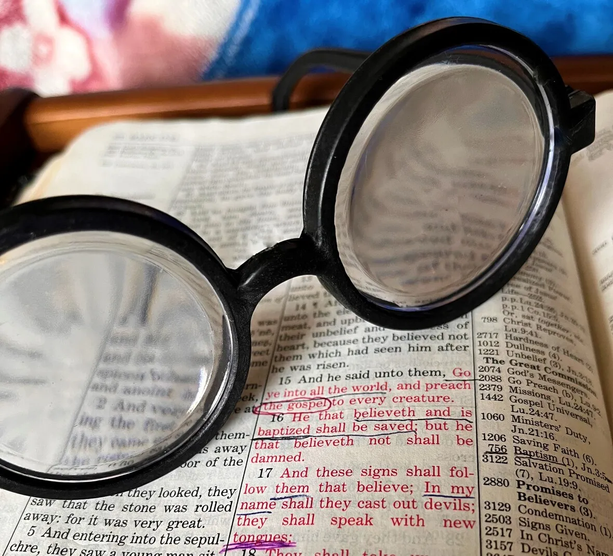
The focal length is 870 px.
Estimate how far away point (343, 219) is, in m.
0.150
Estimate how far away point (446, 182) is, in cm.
16.0
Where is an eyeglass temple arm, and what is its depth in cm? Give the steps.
Pixel: (309, 64)
Edges: (271, 95), (368, 52)
Apparent size = sqrt((368 - 271)^2 + (95 - 52)^2) = 106 px
Real size: about 2.5 cm
Distance from the camera = focal length * real size / apparent size = 870 * 2.5 / 106 = 20.5 cm
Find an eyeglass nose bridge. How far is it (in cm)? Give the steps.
Pixel: (276, 268)
Edges: (237, 290), (316, 246)
Apparent size = sqrt((316 - 237)^2 + (290 - 246)^2) = 90 px
Real size: about 1.5 cm
Distance from the camera = focal length * real size / apparent size = 870 * 1.5 / 90 = 14.5 cm
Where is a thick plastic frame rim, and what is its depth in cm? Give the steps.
Pixel: (351, 123)
Edges: (349, 307), (491, 23)
Apparent size = sqrt((491 - 349)^2 + (307 - 23)^2) = 318 px
Real size: about 5.2 cm
Distance from the camera = focal length * real size / apparent size = 870 * 5.2 / 318 = 14.2 cm
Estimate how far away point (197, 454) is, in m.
0.155
